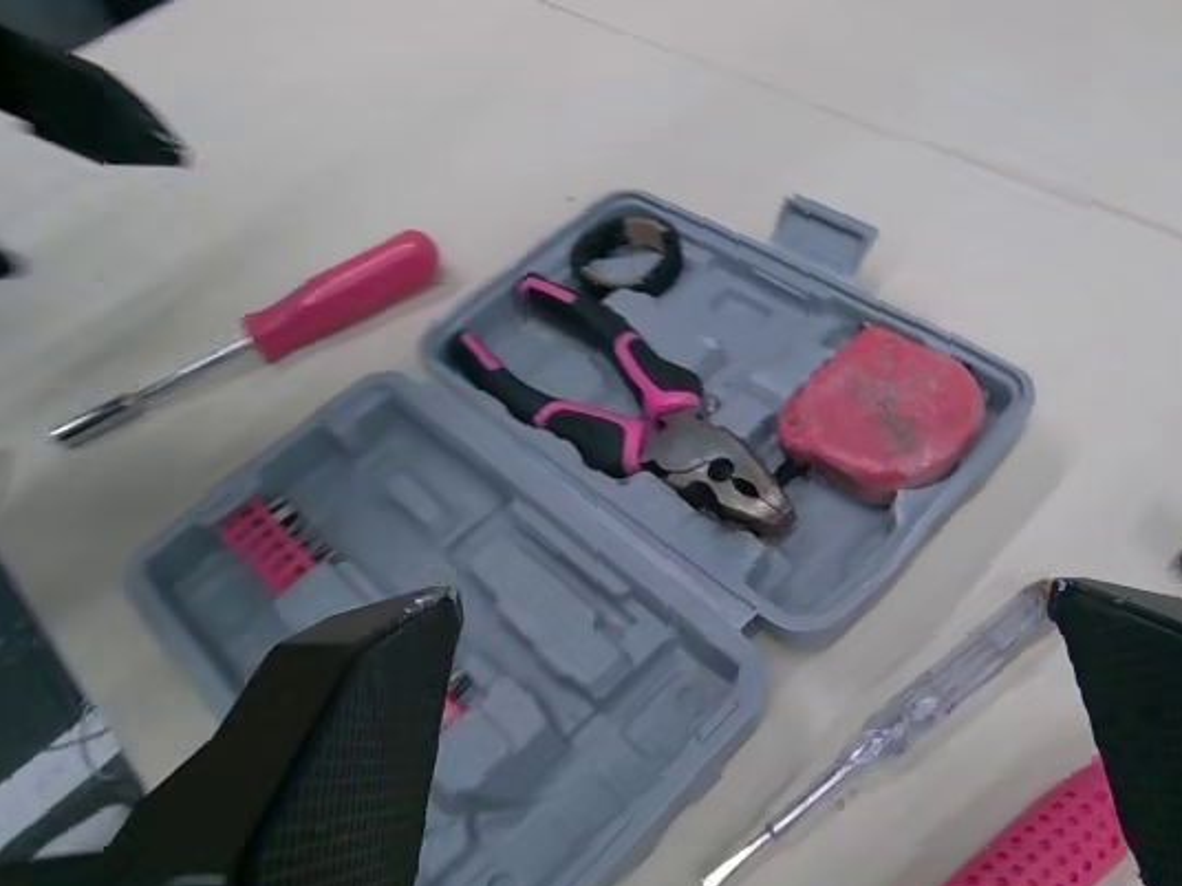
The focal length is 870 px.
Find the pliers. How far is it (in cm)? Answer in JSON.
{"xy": [700, 457], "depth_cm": 28.2}
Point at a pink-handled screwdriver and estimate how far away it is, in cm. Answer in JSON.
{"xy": [395, 269], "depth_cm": 36.3}
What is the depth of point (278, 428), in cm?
35.3
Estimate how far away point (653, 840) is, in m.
0.235
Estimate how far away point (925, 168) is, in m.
0.375
